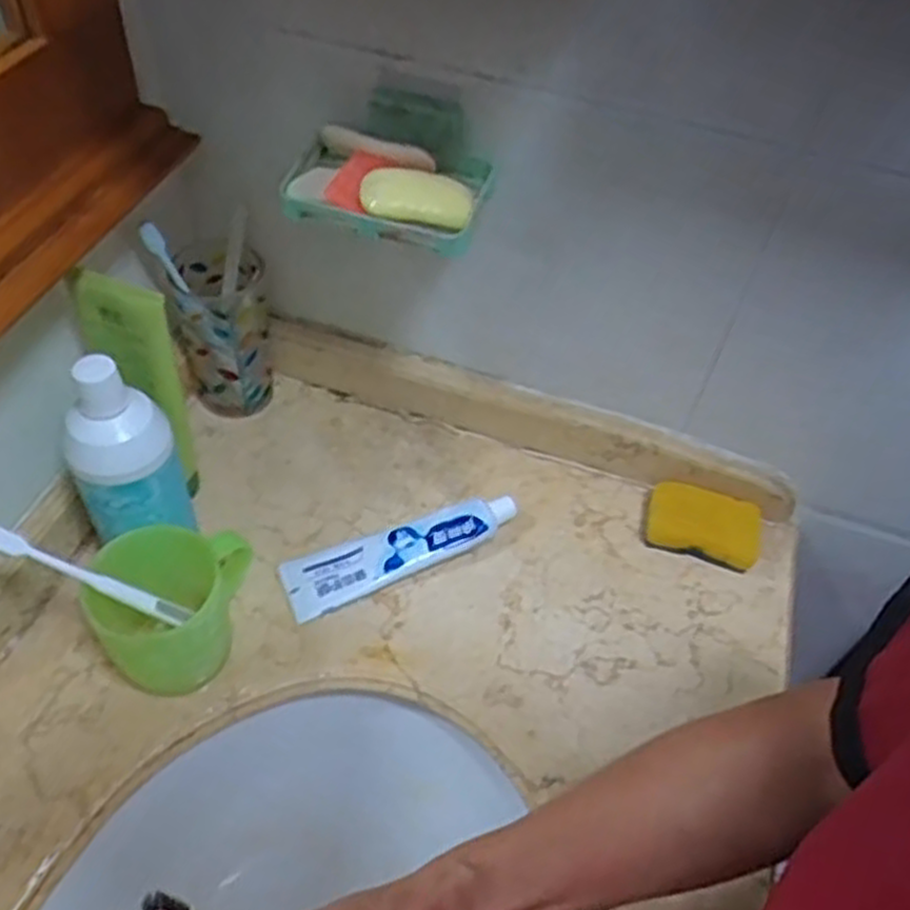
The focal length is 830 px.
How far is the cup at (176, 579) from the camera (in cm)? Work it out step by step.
Edge pixels: (80, 587), (240, 586)
True size ≈ 11.0 cm
Size in pixels = √((240 - 80)² + (587 - 586)²) = 160 px
Distance from the camera = focal length · true size / size in pixels = 830 · 11.0 / 160 = 57.1 cm
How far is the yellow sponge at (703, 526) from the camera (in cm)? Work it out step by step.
Edge pixels: (645, 508), (761, 541)
True size ≈ 10.3 cm
Size in pixels = √((761 - 645)² + (541 - 508)²) = 121 px
Distance from the camera = focal length · true size / size in pixels = 830 · 10.3 / 121 = 70.7 cm
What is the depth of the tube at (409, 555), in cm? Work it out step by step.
Edge pixels: (285, 593), (516, 513)
True size ≈ 19.7 cm
Size in pixels = √((516 - 285)² + (593 - 513)²) = 244 px
Distance from the camera = focal length · true size / size in pixels = 830 · 19.7 / 244 = 67.0 cm
